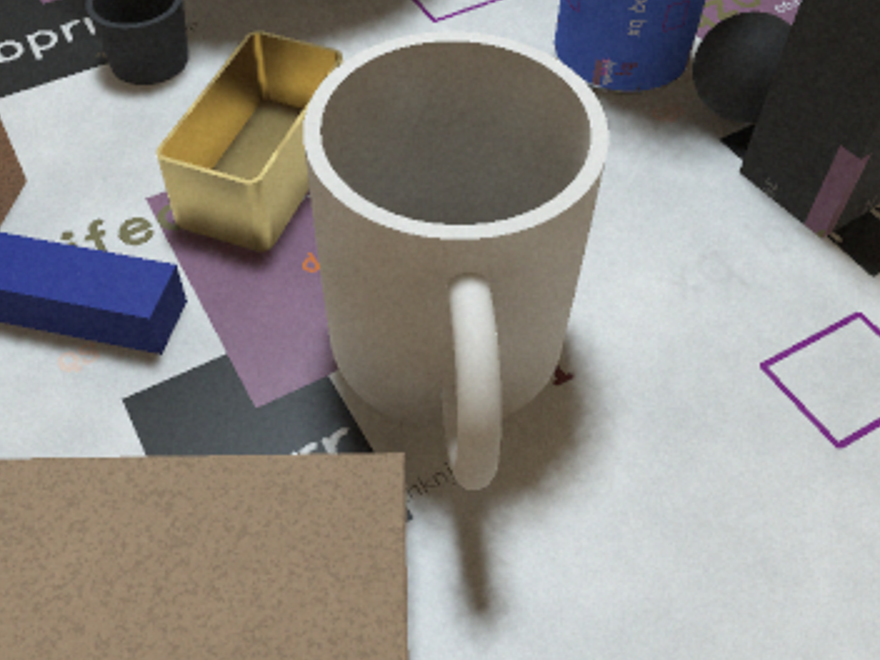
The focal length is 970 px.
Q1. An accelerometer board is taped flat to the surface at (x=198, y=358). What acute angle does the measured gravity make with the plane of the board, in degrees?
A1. 90°

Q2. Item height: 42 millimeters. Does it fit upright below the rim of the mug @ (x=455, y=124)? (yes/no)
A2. Yes

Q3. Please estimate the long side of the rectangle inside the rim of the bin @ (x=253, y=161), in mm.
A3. 67 millimeters

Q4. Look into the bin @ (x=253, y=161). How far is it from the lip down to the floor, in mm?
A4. 31 millimeters

